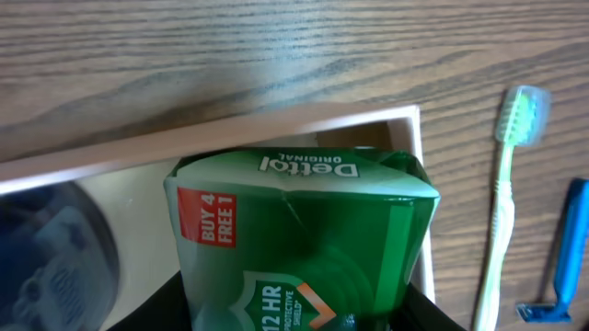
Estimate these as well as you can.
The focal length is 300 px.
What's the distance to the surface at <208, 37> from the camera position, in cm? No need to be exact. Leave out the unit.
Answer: 16
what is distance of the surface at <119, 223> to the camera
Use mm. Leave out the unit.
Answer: 167
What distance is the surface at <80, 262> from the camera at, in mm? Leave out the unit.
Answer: 139
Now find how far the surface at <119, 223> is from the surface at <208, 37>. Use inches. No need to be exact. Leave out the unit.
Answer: 4
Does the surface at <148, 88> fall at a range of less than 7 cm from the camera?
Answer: No.
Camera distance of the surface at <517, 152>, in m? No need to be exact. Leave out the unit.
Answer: 0.21
